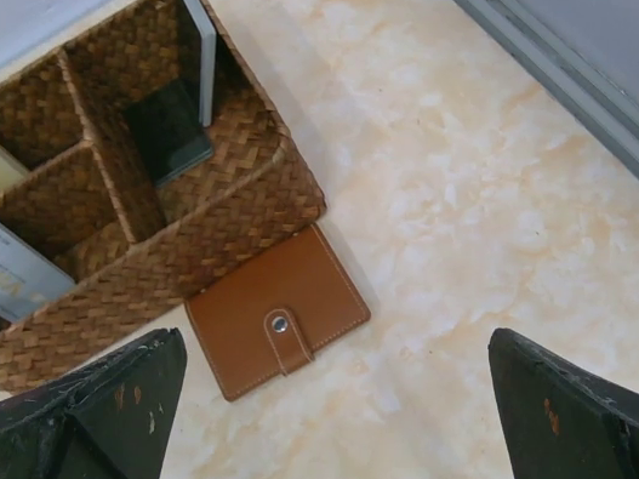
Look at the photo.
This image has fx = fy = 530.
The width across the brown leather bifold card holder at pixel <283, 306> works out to 4 inches.
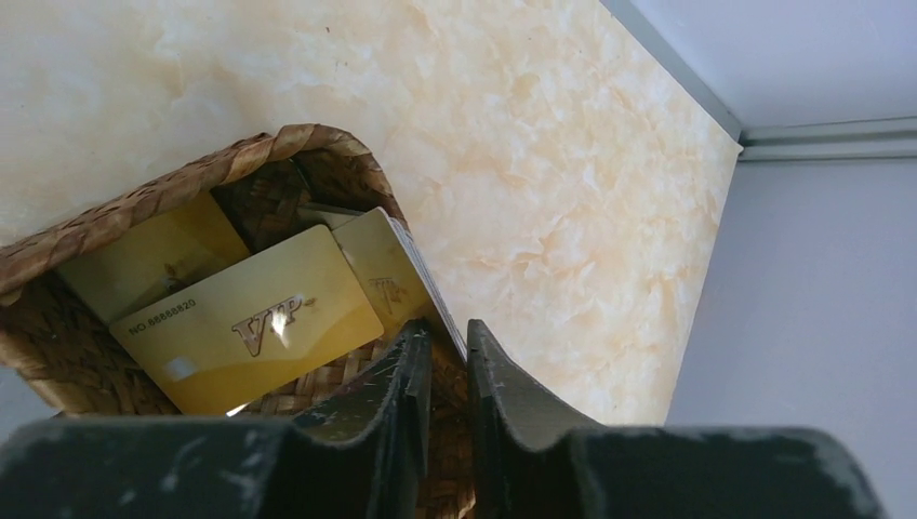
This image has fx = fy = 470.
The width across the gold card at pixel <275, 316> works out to 2 inches.
